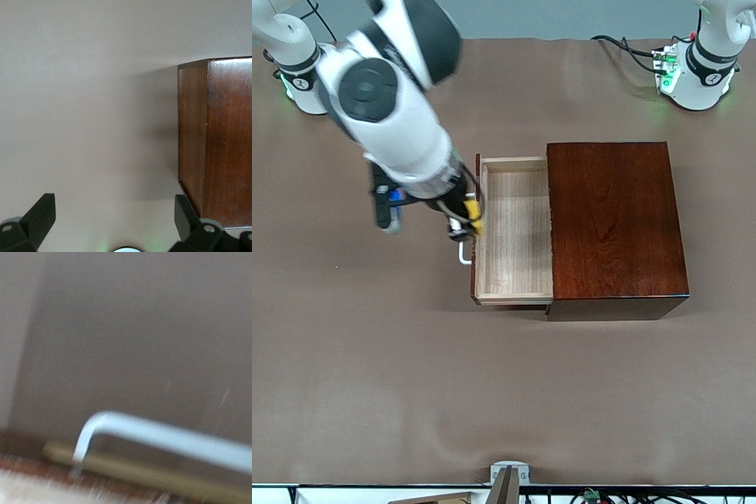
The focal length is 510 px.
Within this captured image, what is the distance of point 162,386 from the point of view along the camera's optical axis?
48.1cm

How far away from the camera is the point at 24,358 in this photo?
475 mm

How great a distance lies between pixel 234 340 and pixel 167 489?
7.80 inches

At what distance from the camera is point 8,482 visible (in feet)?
1.195

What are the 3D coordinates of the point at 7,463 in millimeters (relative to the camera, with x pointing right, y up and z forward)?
(-71, -51, 299)

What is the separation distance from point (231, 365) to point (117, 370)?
0.106 meters

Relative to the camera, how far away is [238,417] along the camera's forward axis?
0.486 metres

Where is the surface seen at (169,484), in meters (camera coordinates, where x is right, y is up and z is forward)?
(0.029, -0.071, 0.332)

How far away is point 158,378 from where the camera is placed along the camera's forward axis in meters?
0.480

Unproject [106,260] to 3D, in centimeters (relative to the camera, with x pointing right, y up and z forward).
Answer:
(-1.7, 10.1, 46.2)

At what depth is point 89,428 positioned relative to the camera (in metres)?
0.329

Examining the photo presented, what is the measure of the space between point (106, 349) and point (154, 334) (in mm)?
45

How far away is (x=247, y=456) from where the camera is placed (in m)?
0.337

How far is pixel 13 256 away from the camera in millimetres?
461

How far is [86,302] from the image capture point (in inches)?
18.42

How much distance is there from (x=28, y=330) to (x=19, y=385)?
51 mm

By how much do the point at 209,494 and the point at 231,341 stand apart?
0.185 m

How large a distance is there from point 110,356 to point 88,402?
48 mm
